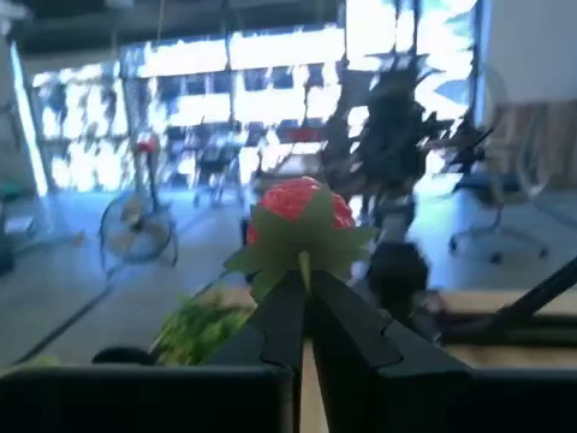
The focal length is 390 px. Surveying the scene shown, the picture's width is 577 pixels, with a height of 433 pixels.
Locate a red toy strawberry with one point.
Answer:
(302, 207)

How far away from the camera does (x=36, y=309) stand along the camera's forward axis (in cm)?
245.7

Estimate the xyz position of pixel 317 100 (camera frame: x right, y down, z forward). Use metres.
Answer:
(0.305, -1.219, 4.119)

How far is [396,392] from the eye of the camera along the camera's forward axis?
51 millimetres

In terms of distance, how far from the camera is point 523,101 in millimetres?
3870

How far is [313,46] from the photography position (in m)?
4.111

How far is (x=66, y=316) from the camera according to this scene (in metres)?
2.359

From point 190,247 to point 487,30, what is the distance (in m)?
3.488

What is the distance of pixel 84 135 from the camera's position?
4.631 meters

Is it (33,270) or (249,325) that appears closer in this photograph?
(249,325)

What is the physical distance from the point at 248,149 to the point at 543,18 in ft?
10.084

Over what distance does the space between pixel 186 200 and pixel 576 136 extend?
14.036 feet

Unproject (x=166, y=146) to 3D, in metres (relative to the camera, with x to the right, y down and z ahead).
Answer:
(-1.424, -0.818, 4.491)

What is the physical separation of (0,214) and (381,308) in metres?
3.373

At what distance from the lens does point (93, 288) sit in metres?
2.732

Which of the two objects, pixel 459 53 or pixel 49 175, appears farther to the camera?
pixel 49 175

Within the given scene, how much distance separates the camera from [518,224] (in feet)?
11.193

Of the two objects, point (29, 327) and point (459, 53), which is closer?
point (29, 327)
